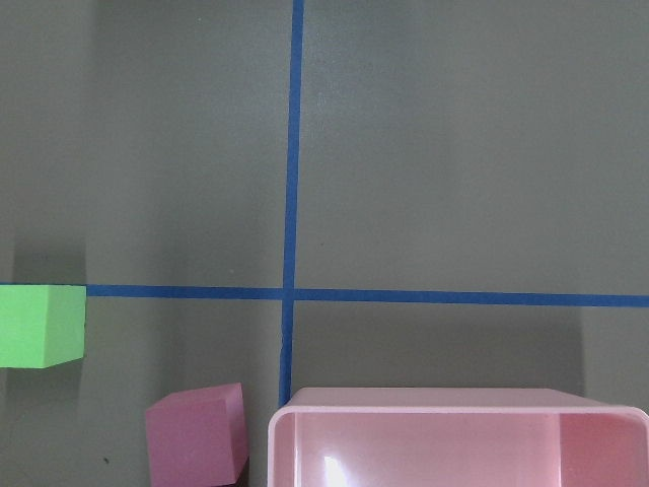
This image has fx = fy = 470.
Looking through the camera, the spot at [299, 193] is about 416mm away.
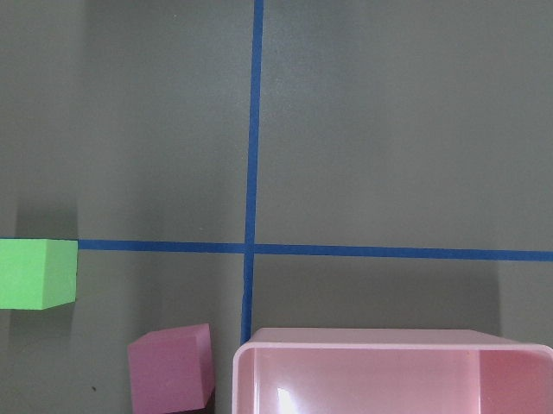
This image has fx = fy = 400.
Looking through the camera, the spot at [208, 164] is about 418mm away.
